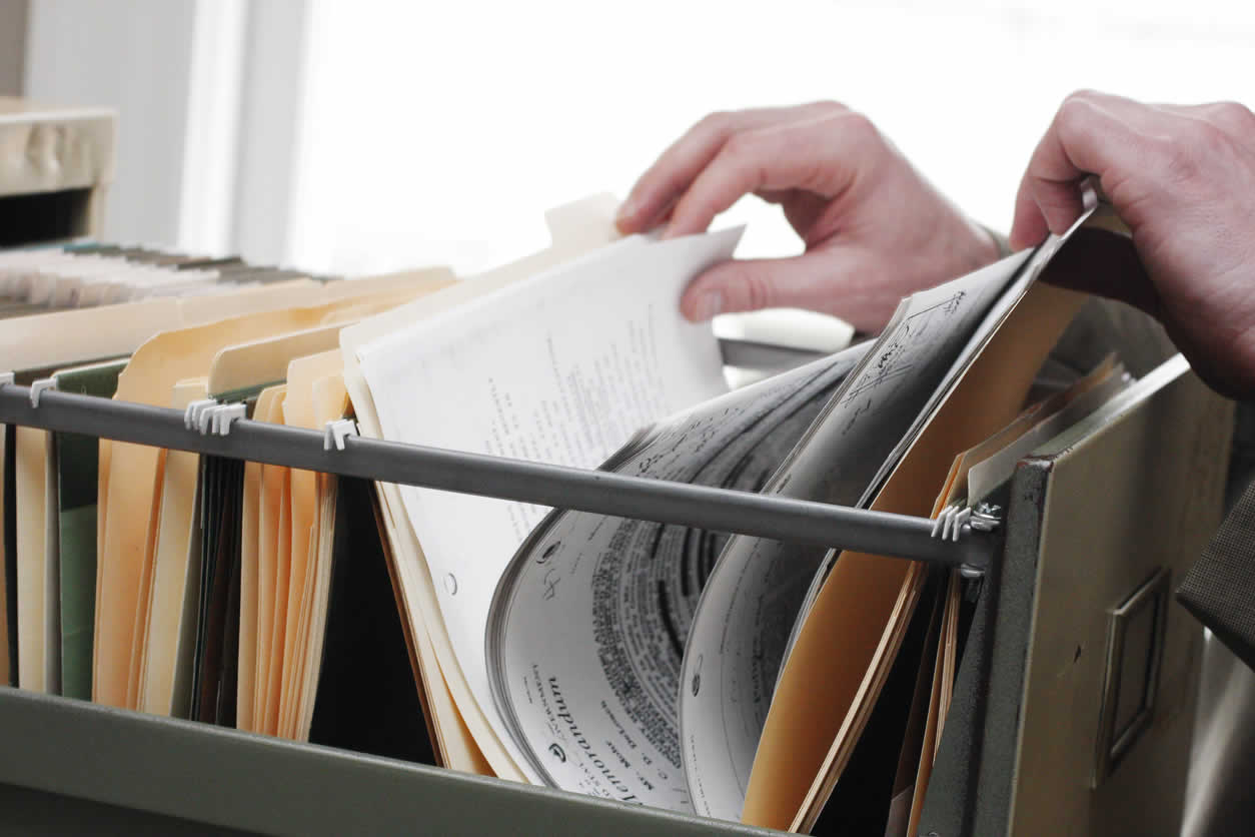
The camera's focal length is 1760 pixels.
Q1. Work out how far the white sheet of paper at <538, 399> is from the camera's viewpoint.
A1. 669 mm.

